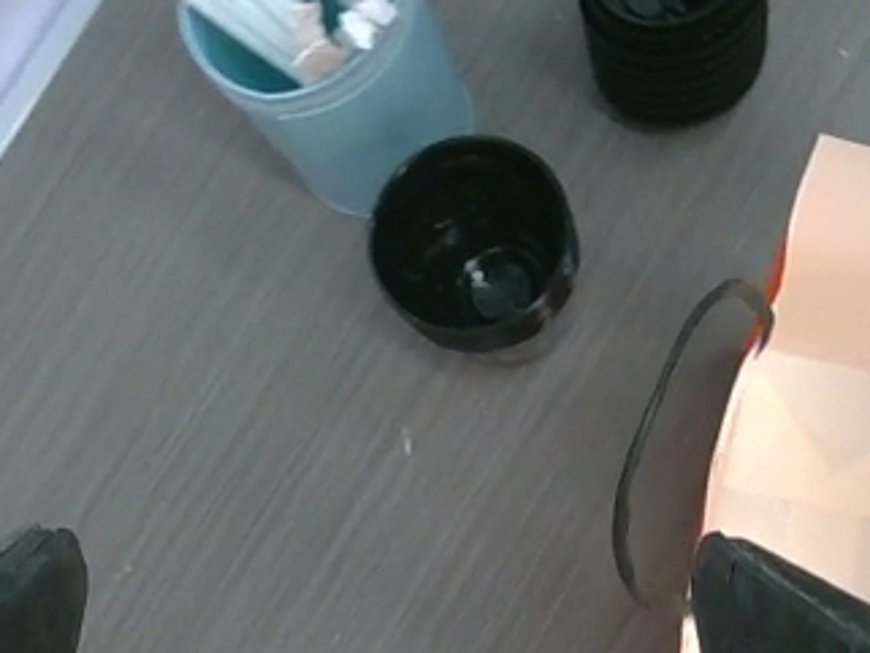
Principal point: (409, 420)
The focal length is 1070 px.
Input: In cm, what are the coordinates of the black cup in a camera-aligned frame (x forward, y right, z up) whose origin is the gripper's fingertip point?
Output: (38.0, 3.6, 10.6)
